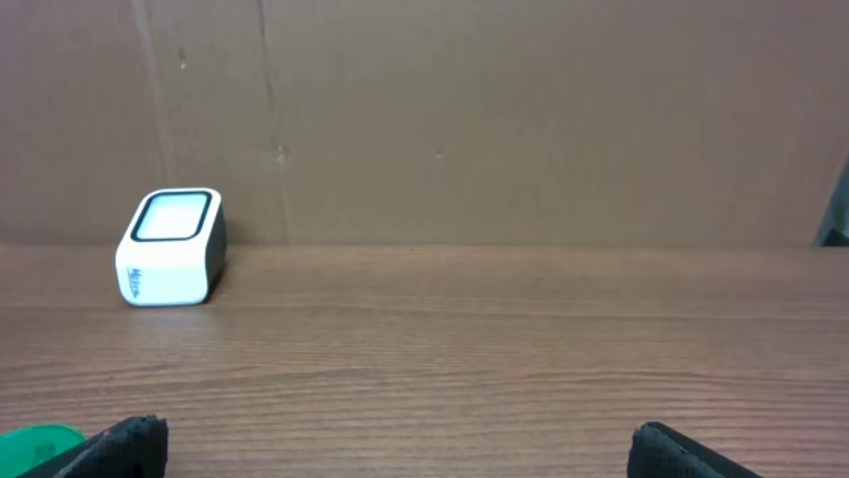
the green lid relative to the jaws, all three axes please
(in inches) Round it. -> left: 7 / down: 4 / forward: 4
